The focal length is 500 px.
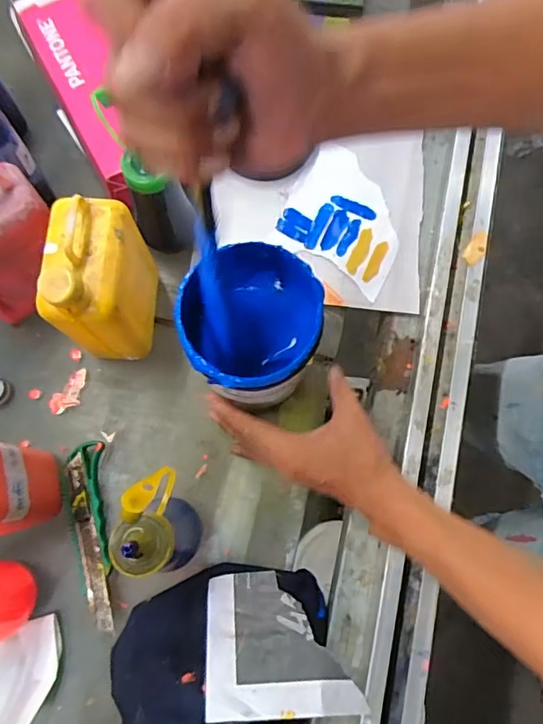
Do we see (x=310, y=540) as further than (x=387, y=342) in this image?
Yes

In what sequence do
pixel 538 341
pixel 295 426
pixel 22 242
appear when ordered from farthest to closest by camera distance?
pixel 538 341
pixel 295 426
pixel 22 242

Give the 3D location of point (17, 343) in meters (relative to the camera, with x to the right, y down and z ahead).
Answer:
(-0.260, -0.019, 0.508)

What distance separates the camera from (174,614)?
432 millimetres

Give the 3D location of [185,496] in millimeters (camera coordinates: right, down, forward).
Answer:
(-83, 129, 476)

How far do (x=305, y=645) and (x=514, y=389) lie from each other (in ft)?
1.400

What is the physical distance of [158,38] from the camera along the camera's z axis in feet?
0.588

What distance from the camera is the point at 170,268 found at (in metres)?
0.539

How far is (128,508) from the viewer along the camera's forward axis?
297 mm

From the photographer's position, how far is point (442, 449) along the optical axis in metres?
0.471

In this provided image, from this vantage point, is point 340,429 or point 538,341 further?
point 538,341

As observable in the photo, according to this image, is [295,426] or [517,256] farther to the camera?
[517,256]

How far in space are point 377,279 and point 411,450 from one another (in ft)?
0.603

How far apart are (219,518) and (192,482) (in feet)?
0.142

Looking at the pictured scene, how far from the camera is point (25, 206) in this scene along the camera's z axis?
1.321 feet

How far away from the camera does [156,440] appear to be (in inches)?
19.36

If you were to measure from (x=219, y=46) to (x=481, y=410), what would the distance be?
0.624m

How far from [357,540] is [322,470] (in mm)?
114

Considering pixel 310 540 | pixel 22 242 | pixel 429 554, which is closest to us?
pixel 429 554

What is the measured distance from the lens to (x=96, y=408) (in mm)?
499

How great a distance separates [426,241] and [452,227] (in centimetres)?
6.0

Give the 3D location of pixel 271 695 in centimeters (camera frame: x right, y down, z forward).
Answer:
(0.0, 25.9, 38.5)

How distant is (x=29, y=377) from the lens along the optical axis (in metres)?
0.502
